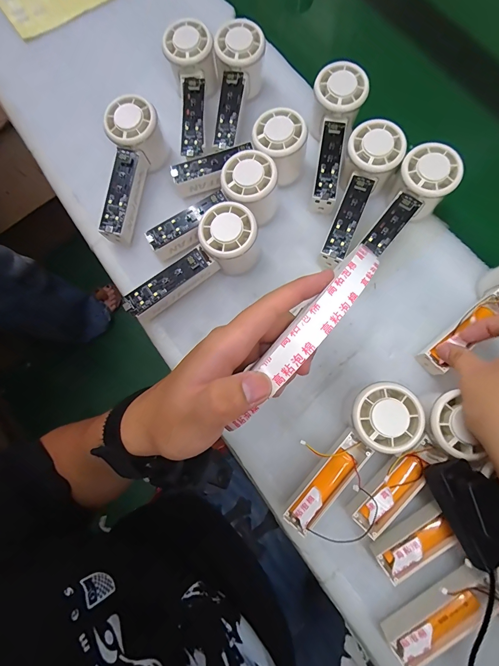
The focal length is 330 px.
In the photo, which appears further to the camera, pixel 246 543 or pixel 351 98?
pixel 246 543

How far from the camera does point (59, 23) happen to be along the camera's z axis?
1.512 ft

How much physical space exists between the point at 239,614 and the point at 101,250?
0.429 metres

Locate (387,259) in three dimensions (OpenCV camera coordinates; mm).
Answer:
(154, -82, 370)

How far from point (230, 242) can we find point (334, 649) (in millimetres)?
548

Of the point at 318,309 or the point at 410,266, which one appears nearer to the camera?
the point at 318,309

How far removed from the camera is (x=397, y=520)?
30.5 centimetres

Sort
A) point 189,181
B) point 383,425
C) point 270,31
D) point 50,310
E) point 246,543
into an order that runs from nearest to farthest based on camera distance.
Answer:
1. point 383,425
2. point 189,181
3. point 246,543
4. point 50,310
5. point 270,31

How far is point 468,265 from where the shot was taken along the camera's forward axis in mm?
367

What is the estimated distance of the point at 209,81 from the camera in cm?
40.2

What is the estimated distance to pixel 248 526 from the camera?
1.507 ft

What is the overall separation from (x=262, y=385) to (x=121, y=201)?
0.946 feet

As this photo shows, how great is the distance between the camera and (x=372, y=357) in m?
0.349

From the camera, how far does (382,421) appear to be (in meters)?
0.275

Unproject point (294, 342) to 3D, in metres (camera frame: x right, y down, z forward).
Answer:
(0.023, 0.005, 0.169)

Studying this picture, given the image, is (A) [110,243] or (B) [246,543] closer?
(A) [110,243]

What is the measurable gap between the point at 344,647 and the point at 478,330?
47.2 centimetres

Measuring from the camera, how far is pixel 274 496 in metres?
0.318

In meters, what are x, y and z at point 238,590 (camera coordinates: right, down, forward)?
(-0.012, 0.291, 0.374)

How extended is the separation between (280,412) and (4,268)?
648 millimetres

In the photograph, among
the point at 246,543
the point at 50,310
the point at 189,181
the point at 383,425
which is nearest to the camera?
the point at 383,425

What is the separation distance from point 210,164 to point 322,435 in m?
0.315

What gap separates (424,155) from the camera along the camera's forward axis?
33.3 cm
